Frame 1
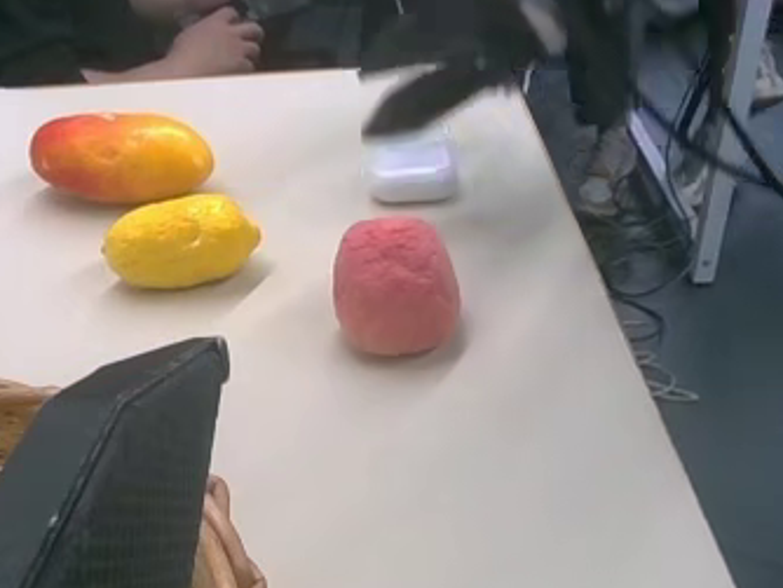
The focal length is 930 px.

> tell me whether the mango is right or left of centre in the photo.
left
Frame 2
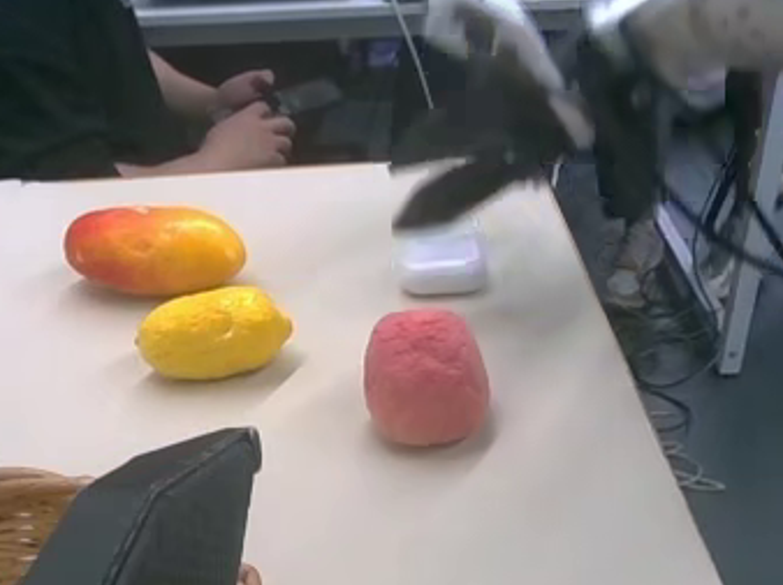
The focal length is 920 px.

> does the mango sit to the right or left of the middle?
left
